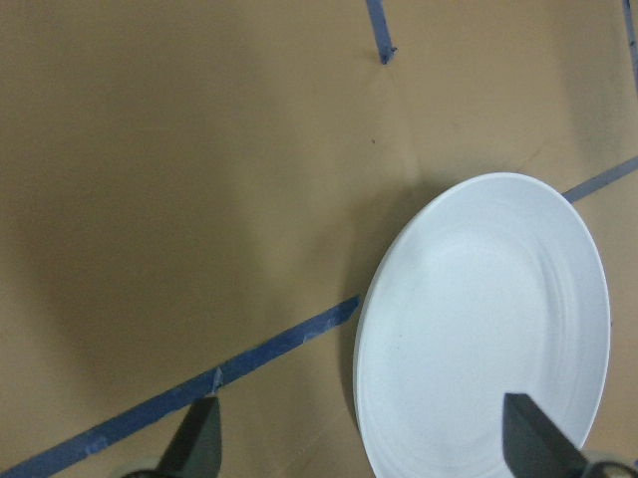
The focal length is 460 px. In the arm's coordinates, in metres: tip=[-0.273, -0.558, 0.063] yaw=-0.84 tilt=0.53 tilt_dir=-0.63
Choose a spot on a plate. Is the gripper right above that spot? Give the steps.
Plate: pixel (485, 306)
Where the gripper would land: (280, 363)
Error right in the picture ≈ 0.136 m
Error up in the picture ≈ 0.015 m
Picture right, in the arm's axes = (cos(yaw), sin(yaw)) = (cos(-0.84), sin(-0.84)) = (0.667, -0.745)
Picture up, in the arm's axes = (-sin(yaw), cos(yaw)) = (0.745, 0.667)
Move = error right · picture right + error up · picture up = 0.136 · (0.667, -0.745) + 0.015 · (0.745, 0.667) = (0.102, -0.091) m
Goal = tip + move = (-0.273, -0.558) + (0.102, -0.091) = (-0.171, -0.649) m
Distance to move = √(0.102² + (-0.091)²) = 0.137 m
Lined up (within 0.02 m)? 0.137 ≥ 0.02, so no
